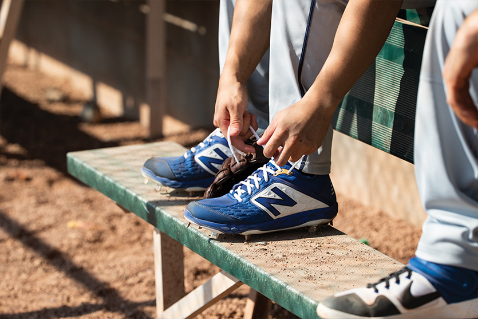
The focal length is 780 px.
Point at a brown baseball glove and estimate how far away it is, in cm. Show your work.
Location: (236, 171)
Endpoints: (204, 197), (261, 149)
Size in pixels = √((261 − 204)² + (197 − 149)²) = 75 px
Real size ≈ 14.4 cm
Distance = focal length × real size / size in pixels = 780 × 14.4 / 75 = 149.8 cm
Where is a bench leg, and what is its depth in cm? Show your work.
Location: (168, 271)
Endpoints: (165, 234), (169, 306)
Size in pixels = √((169 − 165)² + (306 − 234)²) = 72 px
Real size ≈ 17.1 cm
Distance = focal length × real size / size in pixels = 780 × 17.1 / 72 = 185.3 cm
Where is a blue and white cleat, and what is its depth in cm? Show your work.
Location: (268, 203)
Endpoints: (184, 216), (334, 192)
Size in pixels = √((334 − 184)² + (216 − 192)²) = 152 px
Real size ≈ 27.2 cm
Distance = focal length × real size / size in pixels = 780 × 27.2 / 152 = 139.6 cm
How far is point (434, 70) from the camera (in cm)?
113.9
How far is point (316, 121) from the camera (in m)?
1.292
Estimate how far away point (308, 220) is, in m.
1.418
